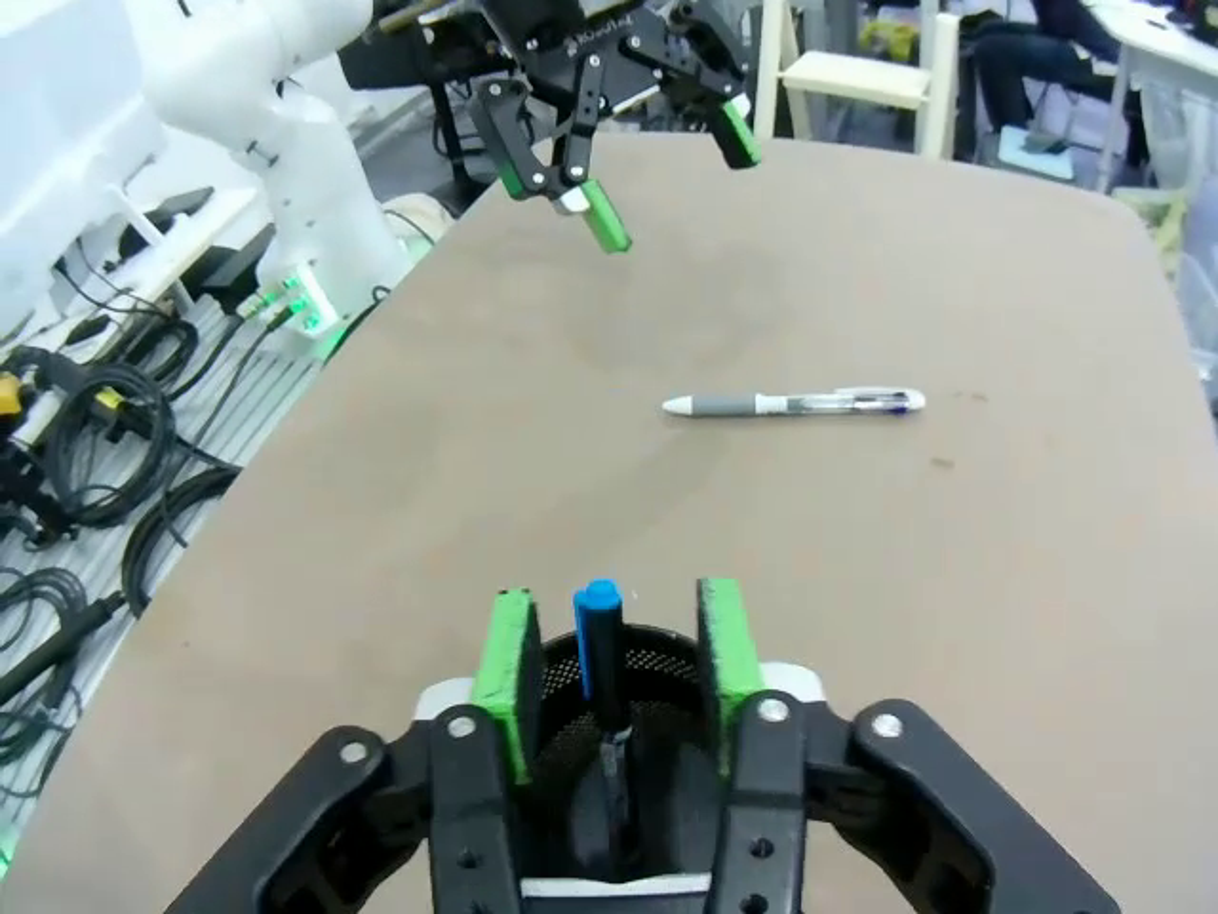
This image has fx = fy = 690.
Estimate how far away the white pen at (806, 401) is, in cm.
37.7
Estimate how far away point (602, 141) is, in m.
0.627
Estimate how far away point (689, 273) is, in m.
0.456
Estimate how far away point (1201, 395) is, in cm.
31.4
